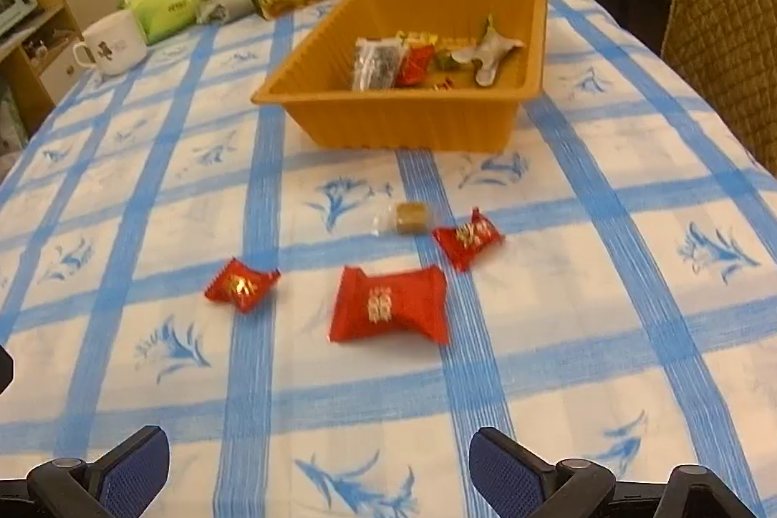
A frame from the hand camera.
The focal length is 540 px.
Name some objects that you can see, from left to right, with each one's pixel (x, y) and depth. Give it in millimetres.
1. white mug: [114, 44]; 687 mm
2. red candy packet: [238, 284]; 329 mm
3. red candy packet: [366, 306]; 290 mm
4. red candy packet: [413, 71]; 436 mm
5. red candy packet: [461, 243]; 313 mm

